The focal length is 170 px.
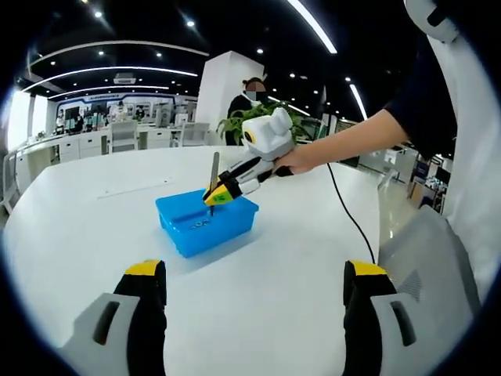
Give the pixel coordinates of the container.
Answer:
(204, 223)

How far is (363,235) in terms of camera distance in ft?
1.171

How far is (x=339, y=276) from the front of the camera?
227 millimetres

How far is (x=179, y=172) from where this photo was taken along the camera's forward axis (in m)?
0.577

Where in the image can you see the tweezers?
[213, 174]

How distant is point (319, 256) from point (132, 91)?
6.547 m

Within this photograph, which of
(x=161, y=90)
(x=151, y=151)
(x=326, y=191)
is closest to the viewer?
(x=326, y=191)

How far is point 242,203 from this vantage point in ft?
1.125

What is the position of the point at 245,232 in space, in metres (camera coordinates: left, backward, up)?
(0.018, -0.316, -0.086)

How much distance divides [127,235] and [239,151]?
1010 mm

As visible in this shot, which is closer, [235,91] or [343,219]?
[343,219]

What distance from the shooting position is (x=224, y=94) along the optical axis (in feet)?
9.566

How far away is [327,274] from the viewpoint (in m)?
0.231

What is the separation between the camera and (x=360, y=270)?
0.080m

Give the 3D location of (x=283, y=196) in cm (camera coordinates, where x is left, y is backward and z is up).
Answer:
(-9.2, -51.5, -2.7)

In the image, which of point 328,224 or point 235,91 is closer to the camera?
point 328,224

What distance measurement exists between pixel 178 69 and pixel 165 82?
110.9 centimetres

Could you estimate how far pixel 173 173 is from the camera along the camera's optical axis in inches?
21.64

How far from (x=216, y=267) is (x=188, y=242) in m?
0.057
